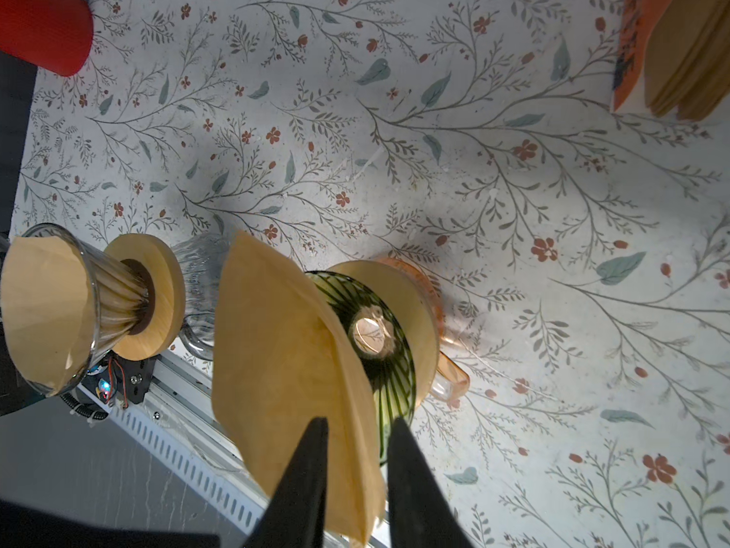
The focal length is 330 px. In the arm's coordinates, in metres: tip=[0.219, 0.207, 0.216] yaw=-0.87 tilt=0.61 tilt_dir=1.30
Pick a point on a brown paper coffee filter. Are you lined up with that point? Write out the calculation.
Brown paper coffee filter: at (49, 310)
Where the gripper would land, going straight down: (440, 316)
Offset right in the picture ≈ -0.233 m
Offset up in the picture ≈ 0.015 m
Picture right, in the arm's axes = (cos(yaw), sin(yaw)) = (cos(-0.87), sin(-0.87)) = (0.645, -0.764)
Picture up, in the arm's axes = (-sin(yaw), cos(yaw)) = (0.764, 0.645)
Move = offset right × picture right + offset up × picture up = -0.233 × (0.645, -0.764) + 0.015 × (0.764, 0.645) = (-0.139, 0.188) m
New position = tip + move = (0.219, 0.207) + (-0.139, 0.188) = (0.080, 0.395) m
Length of the move = √((-0.139)² + 0.188²) = 0.234 m
Lined up (within 0.02 m)? 0.234 ≥ 0.02, so no
